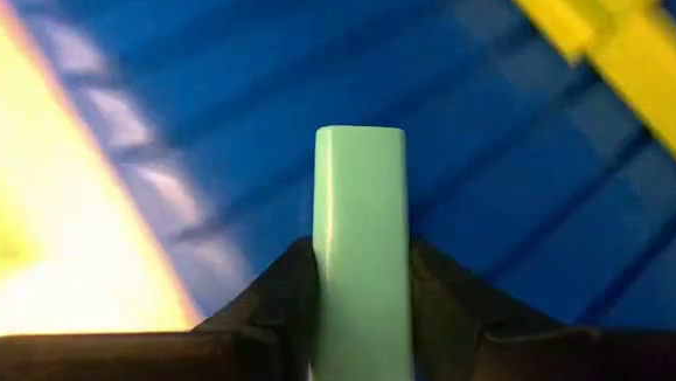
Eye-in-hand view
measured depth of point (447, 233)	13 centimetres.
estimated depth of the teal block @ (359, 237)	9 centimetres.
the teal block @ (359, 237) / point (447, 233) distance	5 centimetres.
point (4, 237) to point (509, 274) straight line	18 centimetres.
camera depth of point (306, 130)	14 centimetres.
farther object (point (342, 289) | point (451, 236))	Point (451, 236).
